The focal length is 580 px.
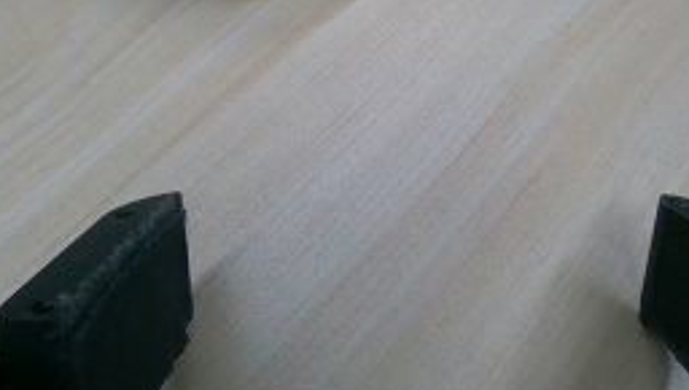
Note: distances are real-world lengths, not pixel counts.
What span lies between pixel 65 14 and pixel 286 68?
0.183 ft

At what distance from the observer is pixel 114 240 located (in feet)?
0.244

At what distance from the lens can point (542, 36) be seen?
13.2cm

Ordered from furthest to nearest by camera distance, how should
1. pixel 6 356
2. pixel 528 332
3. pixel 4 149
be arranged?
1. pixel 4 149
2. pixel 528 332
3. pixel 6 356

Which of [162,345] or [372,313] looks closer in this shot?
[162,345]

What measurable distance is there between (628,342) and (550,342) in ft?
0.045

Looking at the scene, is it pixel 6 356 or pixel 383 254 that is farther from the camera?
pixel 383 254

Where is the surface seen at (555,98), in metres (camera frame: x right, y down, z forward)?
(0.046, -0.021, 0.124)

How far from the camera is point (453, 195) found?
114 mm

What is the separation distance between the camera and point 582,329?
0.331ft

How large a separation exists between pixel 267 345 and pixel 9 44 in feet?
0.308

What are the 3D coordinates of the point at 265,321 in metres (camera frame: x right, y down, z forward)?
(-0.014, 0.022, 0.103)

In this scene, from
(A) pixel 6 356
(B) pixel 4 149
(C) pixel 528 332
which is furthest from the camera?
(B) pixel 4 149

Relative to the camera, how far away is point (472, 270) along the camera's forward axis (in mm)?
107

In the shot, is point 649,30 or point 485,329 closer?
point 485,329

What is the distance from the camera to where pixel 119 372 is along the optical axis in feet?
0.227

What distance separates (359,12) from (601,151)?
0.207ft

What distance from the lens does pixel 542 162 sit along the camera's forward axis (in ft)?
0.383

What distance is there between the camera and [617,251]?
0.107 meters

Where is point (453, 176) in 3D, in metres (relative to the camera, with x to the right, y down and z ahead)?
(0.022, -0.004, 0.116)

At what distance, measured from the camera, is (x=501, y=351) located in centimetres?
10.0

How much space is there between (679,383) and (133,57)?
12.7cm

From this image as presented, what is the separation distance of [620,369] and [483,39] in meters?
0.076
